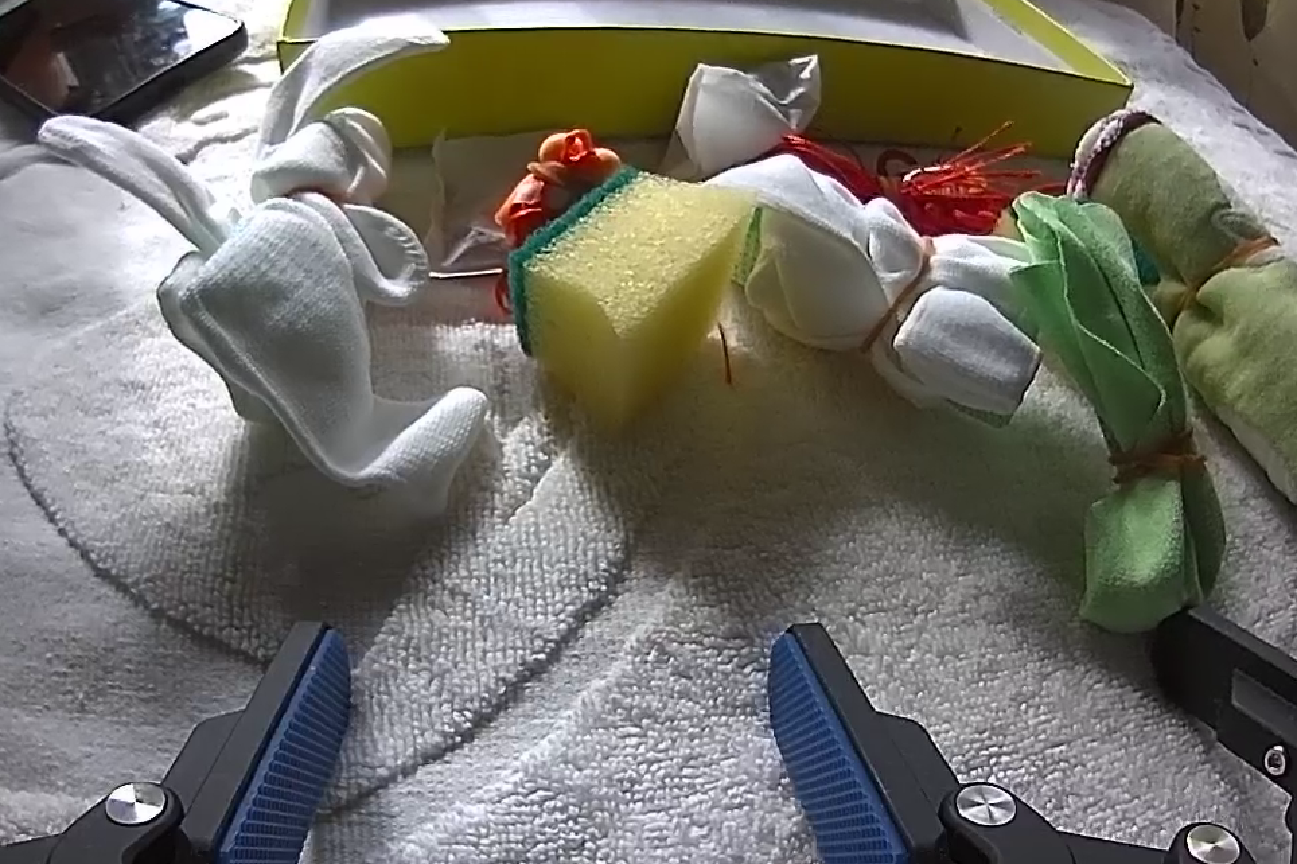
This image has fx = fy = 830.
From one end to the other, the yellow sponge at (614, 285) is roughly 2 inches.
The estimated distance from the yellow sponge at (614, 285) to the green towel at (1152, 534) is 4 inches.
